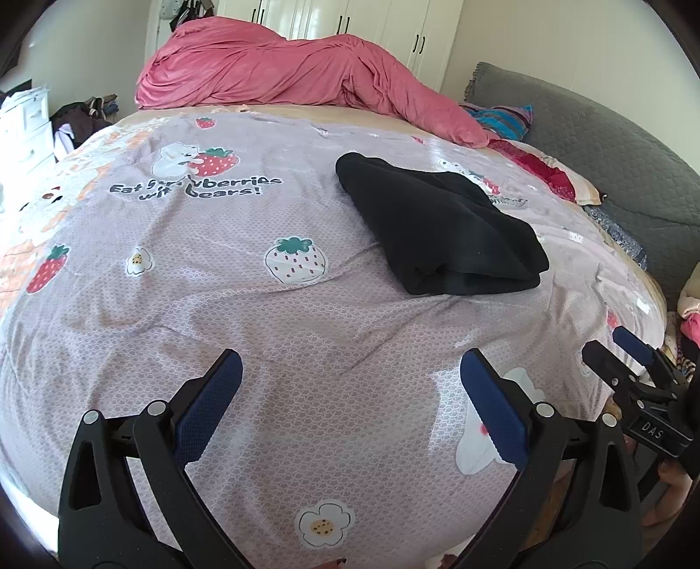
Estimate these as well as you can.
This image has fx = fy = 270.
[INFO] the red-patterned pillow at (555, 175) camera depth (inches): 34.4
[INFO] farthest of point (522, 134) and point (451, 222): point (522, 134)
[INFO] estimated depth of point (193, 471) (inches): 3.8
